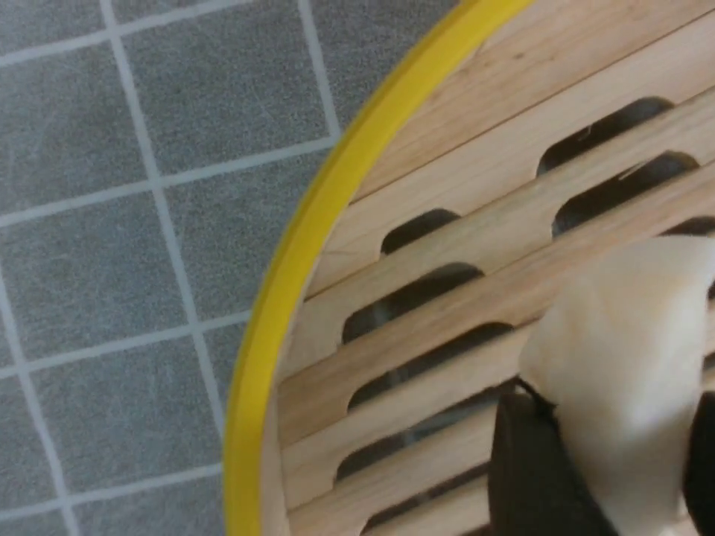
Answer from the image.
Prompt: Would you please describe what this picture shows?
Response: A pale, dumpling-like item is at the dark gripper fingers above a round, slatted wooden steamer basket with a yellow rim, which sits on a grey surface marked with a light grid.

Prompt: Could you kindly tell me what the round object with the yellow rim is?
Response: A slatted steamer basket

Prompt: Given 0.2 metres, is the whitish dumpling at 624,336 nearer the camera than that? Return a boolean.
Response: True

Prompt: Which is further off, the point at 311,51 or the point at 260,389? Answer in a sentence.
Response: Of the point at 311,51 and the point at 260,389, the more remote from the camera is the point at 311,51.

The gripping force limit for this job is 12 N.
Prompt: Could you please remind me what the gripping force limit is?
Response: 12 N

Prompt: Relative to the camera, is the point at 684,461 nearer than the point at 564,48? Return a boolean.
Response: True

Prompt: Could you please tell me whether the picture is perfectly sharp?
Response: No, it looks somewhat soft and blurry, especially towards the bottom right.

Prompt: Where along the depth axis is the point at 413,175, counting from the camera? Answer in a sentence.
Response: Seen from the camera, the point at 413,175 lies at a depth of 0.148 metres.

